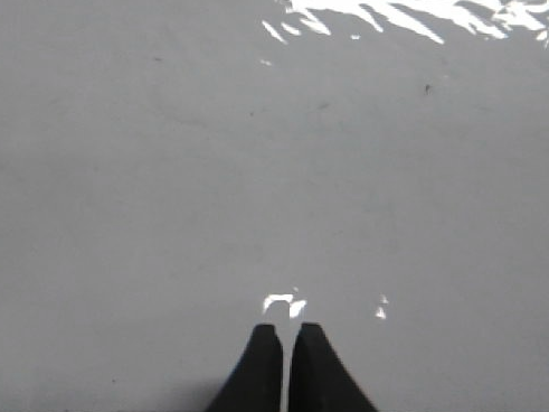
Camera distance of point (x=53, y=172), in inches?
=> 6.2
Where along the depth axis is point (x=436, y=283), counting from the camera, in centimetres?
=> 16.1
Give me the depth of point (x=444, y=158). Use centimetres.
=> 16.4
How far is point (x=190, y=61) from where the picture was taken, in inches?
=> 6.4
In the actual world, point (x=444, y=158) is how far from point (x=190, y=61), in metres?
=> 0.080
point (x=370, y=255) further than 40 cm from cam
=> No
